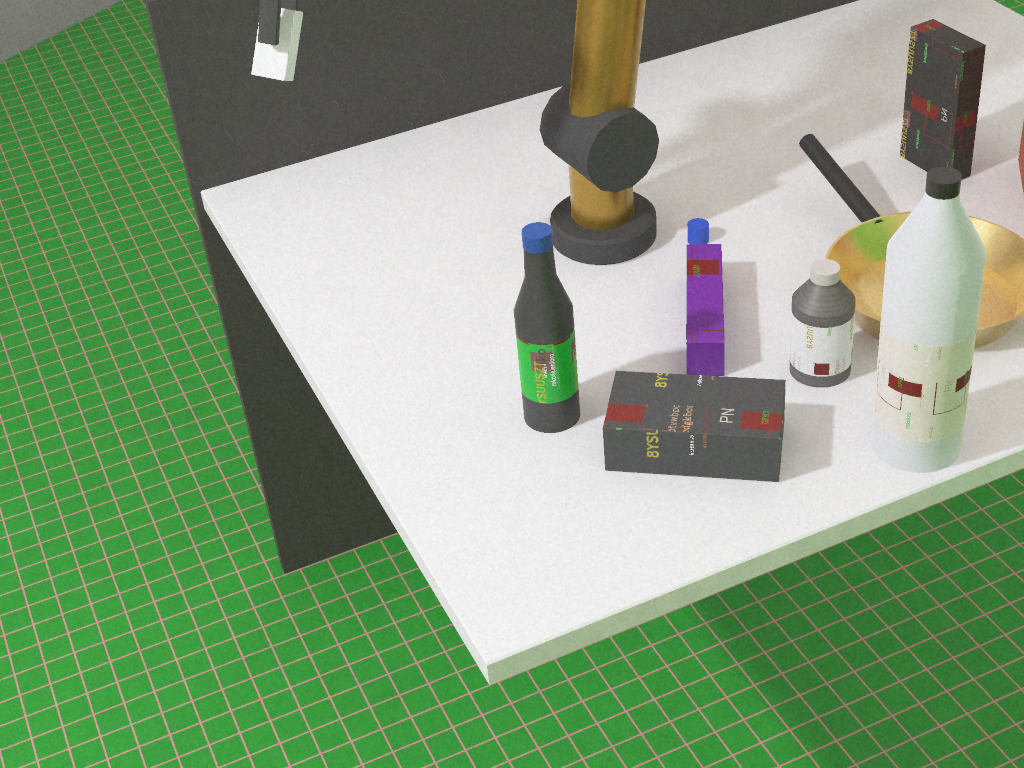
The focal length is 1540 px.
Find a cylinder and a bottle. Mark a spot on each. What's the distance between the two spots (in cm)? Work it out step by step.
Cylinder: at (698, 231), depth ≈ 185.0 cm
Bottle: at (928, 330), depth ≈ 141.0 cm
Offset in the image plane ≈ 20.7 cm
Depth offset = 185.0 - 141.0 = 44.0 cm
Distance = sqrt(offset in the image plane^2 + depth offset^2) = sqrt(20.7^2 + 44.0^2) = 48.6 cm
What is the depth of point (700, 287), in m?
1.714
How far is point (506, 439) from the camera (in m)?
1.607
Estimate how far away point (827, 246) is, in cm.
184.1
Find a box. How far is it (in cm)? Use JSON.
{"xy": [281, 53], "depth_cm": 152.7}
